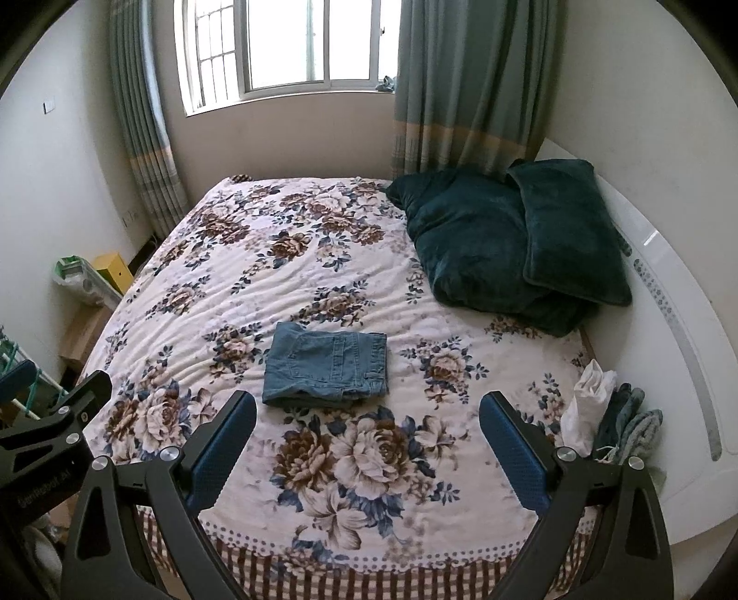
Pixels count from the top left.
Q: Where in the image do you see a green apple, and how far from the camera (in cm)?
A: not in this picture
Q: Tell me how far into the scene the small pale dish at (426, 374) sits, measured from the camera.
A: not in view
